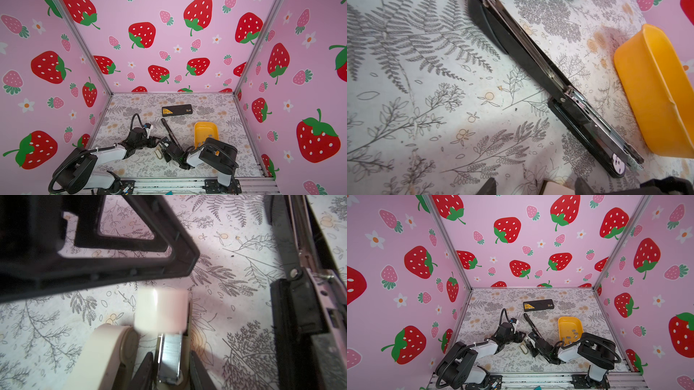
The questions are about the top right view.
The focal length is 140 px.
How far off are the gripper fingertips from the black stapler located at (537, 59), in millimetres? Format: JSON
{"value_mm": 114}
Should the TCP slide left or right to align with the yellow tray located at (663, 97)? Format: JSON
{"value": "right"}
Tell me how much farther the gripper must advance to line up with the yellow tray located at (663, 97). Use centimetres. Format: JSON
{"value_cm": 13.9}
